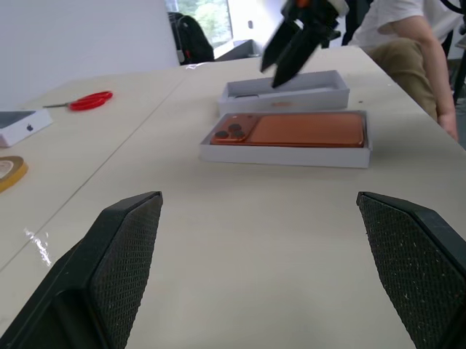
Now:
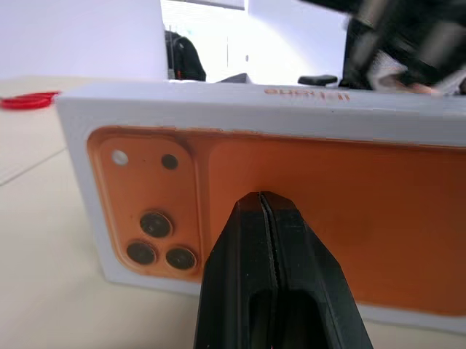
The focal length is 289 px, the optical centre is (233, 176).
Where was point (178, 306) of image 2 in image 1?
[241, 193]
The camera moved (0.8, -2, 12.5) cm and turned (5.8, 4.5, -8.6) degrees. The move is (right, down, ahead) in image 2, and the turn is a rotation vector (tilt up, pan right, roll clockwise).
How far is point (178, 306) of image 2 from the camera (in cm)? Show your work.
In image 1: (241, 193)
Lens distortion: small
With the camera's turn undone = (241, 193) rotated by (-5.8, -4.5, 8.6) degrees = (213, 222)
Disparity in y = 222 - 306 = -84 px
Pixels from centre = 222 - 176 = 46 px
Depth = (focal length × move down - pixels from centre × move ahead) / disparity = (289 × (-2) - 46 × 12.5) / (-84) = (-578 - 575) / (-84) = -1153 / (-84) = 13.7 cm
